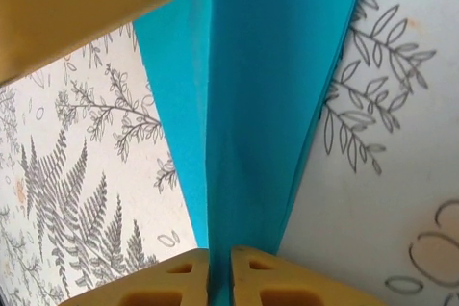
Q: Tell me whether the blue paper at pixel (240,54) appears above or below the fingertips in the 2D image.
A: Above.
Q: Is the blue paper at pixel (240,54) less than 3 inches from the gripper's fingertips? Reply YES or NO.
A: YES.
